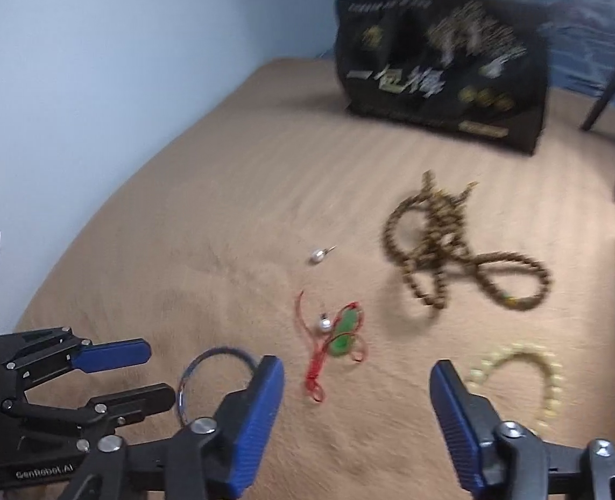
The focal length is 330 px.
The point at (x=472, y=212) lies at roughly 235 mm from the camera.
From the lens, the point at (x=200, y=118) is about 534 mm away.
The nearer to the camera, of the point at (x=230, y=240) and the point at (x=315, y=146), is the point at (x=230, y=240).
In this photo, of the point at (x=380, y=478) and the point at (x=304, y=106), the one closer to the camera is the point at (x=380, y=478).
